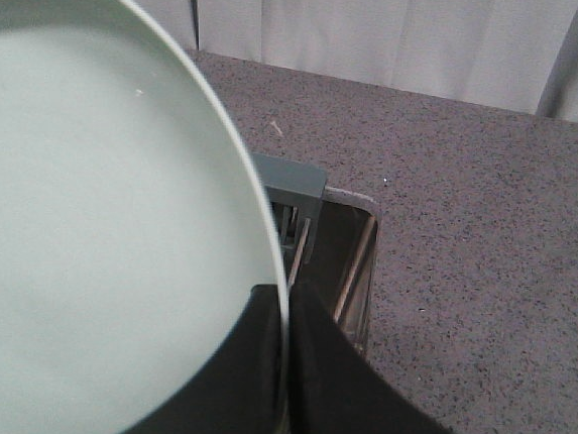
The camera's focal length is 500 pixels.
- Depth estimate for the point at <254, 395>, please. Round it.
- 7 centimeters
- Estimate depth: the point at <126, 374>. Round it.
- 15 centimeters
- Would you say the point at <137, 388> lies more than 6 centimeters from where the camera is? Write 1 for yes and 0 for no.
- 1
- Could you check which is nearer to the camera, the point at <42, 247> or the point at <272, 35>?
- the point at <42, 247>
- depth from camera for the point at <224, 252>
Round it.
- 14 centimeters
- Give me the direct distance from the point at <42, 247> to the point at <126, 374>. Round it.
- 5 centimeters
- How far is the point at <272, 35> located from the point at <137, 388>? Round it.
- 44 centimeters
